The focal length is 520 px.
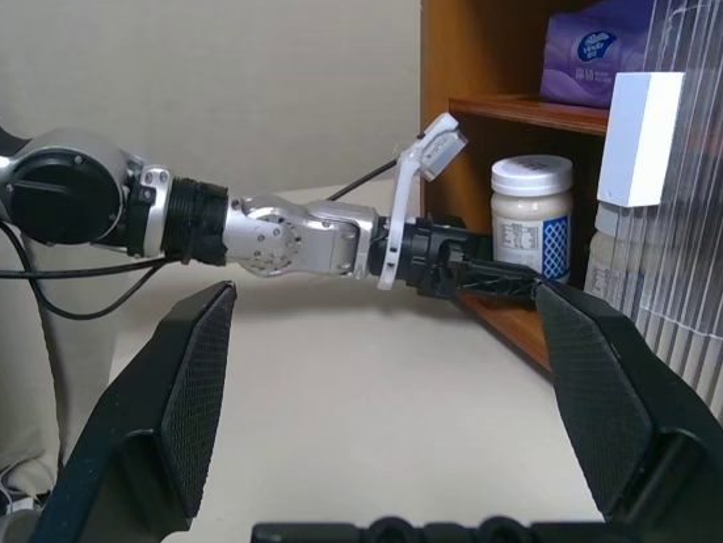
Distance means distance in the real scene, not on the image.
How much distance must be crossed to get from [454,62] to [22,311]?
865 mm

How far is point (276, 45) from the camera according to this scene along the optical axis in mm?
849

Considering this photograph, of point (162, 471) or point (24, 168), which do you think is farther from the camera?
point (24, 168)

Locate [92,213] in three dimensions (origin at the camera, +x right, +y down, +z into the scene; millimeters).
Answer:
(-158, -34, 295)

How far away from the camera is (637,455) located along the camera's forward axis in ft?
0.23

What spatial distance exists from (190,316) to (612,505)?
0.237 feet

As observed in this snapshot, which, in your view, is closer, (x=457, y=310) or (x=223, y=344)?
(x=223, y=344)

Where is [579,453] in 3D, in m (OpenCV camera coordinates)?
(0.037, 0.031, 0.089)

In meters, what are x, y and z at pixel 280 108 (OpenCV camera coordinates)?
(-0.141, -0.282, 0.884)

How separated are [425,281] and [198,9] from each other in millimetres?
688

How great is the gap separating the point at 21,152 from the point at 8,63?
2.161ft

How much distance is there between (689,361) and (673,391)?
17.7 centimetres

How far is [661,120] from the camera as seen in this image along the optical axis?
0.20 m

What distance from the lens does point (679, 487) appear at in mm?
70

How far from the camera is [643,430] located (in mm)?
70

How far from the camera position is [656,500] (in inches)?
2.84

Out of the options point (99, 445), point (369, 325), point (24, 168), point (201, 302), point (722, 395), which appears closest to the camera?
point (99, 445)

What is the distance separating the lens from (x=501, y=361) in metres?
0.34

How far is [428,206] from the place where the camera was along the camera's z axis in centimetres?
40.9

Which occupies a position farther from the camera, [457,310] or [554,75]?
[457,310]

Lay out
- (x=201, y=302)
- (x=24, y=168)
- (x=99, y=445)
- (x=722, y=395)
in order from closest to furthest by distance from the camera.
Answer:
(x=99, y=445) < (x=201, y=302) < (x=722, y=395) < (x=24, y=168)

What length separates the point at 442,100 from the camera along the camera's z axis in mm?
376

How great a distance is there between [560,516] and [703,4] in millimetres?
212
